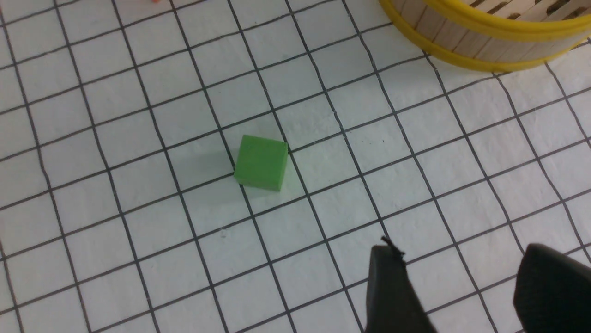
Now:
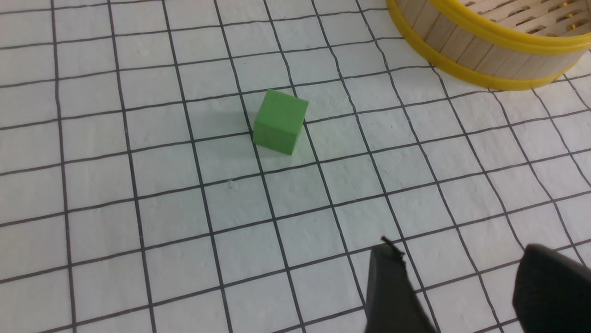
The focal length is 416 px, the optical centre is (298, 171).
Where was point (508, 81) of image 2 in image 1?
[515, 63]
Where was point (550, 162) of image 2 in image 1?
[562, 153]
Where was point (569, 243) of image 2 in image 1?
[579, 245]
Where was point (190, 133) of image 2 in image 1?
[176, 185]
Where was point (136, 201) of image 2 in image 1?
[137, 264]
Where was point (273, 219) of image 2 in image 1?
[269, 263]
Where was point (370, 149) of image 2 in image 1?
[361, 171]
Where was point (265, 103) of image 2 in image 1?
[242, 152]
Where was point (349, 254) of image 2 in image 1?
[346, 289]
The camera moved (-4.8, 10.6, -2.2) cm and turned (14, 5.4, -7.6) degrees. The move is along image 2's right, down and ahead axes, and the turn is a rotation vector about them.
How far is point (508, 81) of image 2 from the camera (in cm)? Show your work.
Same point in image 1: (515, 63)
Lens distortion: small
With the camera's turn undone = (515, 63) rotated by (-14, -5.4, 7.6) degrees = (468, 194)
Parallax in y = 194 − 81 = 113 px
Pixels from centre = 194 − 171 = 23 px
Depth = (focal length × move down − pixels from centre × move ahead) ÷ parallax = (416 × 10.6 − 23 × (-2.2)) ÷ 113 = (4409.6 − (-50.6)) ÷ 113 = 4460.2 ÷ 113 = 39.5 cm
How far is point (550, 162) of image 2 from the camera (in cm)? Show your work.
Same point in image 1: (562, 153)
Lens distortion: small
With the camera's turn undone = (562, 153) rotated by (-14, -5.4, 7.6) degrees = (510, 286)
Parallax in y = 286 − 162 = 124 px
Pixels from centre = 286 − 171 = 115 px
Depth = (focal length × move down − pixels from centre × move ahead) ÷ parallax = (416 × 10.6 − 115 × (-2.2)) ÷ 124 = (4409.6 − (-253)) ÷ 124 = 4662.6 ÷ 124 = 37.6 cm
